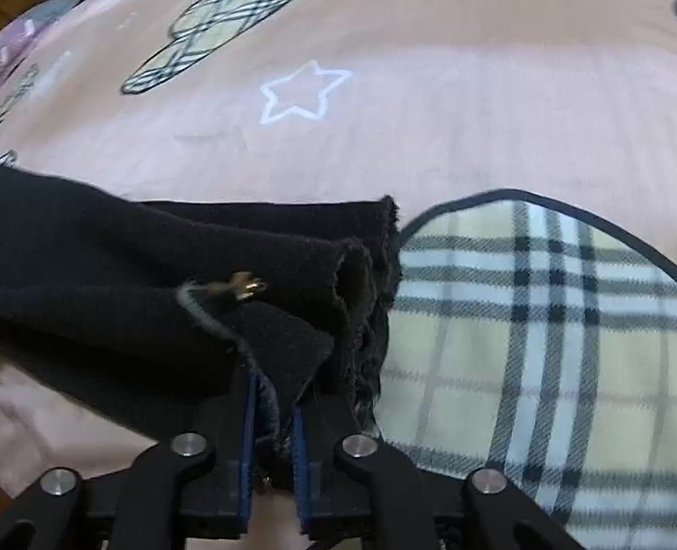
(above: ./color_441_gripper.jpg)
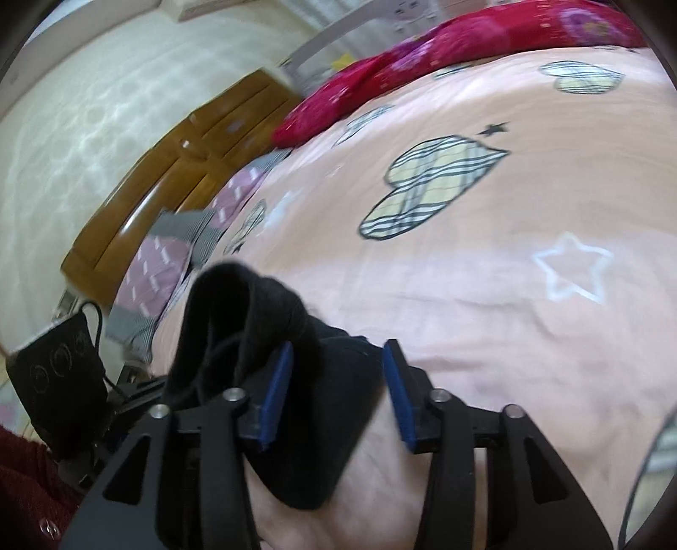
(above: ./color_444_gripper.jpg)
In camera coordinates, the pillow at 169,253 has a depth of 82.2 cm.
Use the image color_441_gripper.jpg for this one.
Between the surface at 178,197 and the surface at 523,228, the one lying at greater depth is the surface at 178,197.
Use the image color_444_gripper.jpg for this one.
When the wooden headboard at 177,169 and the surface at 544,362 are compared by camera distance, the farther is the wooden headboard at 177,169.
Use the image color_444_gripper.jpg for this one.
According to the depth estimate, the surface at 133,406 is 13.4 cm from the camera.
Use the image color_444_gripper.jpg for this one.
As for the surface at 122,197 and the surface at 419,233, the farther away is the surface at 122,197.
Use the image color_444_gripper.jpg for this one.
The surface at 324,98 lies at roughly 82.1 cm from the camera.
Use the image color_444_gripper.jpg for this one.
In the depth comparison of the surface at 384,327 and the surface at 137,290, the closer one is the surface at 384,327.
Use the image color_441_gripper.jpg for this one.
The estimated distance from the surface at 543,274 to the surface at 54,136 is 47.5 cm.
